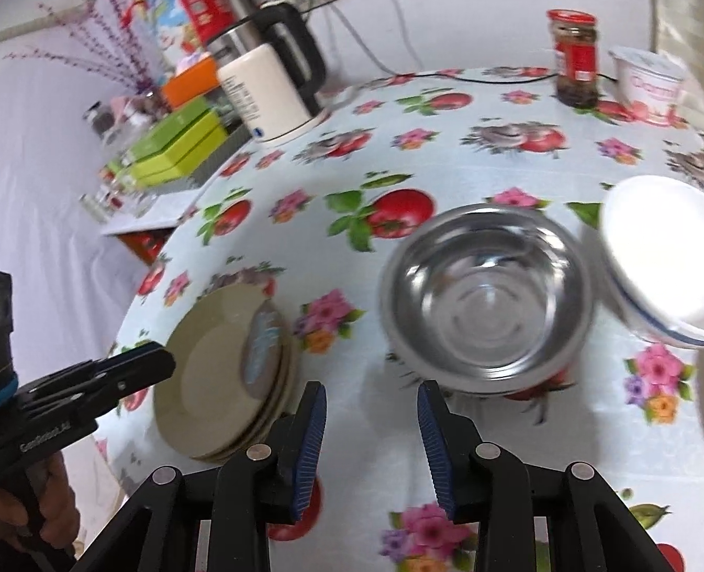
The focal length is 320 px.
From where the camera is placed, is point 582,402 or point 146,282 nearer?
point 582,402

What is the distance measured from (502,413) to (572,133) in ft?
1.05

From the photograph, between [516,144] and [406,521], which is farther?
[516,144]

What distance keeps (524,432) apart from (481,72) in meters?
0.56

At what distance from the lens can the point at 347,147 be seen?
40.8cm

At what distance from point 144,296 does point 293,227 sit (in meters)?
0.27

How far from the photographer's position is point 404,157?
341mm

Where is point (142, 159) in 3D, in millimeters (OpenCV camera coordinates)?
(-499, -307, 605)

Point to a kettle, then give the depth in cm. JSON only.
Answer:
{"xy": [270, 92], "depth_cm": 43.9}

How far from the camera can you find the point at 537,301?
0.19 m

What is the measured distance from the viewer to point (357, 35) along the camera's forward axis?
0.57 metres

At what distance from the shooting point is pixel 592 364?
0.494 ft

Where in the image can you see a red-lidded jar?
[576,58]

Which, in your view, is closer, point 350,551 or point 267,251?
point 350,551

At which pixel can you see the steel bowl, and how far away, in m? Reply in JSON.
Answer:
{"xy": [487, 299], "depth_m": 0.205}

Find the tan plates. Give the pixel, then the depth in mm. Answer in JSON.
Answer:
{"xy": [218, 370], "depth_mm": 237}

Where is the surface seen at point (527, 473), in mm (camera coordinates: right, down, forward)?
(42, 45, 59)

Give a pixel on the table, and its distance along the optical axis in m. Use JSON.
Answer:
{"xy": [369, 448], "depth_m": 0.179}

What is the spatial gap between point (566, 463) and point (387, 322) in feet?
0.44

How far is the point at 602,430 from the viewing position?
4.99 inches

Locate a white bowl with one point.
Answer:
(678, 260)

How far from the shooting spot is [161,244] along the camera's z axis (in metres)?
1.02

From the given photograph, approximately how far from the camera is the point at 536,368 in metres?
0.13
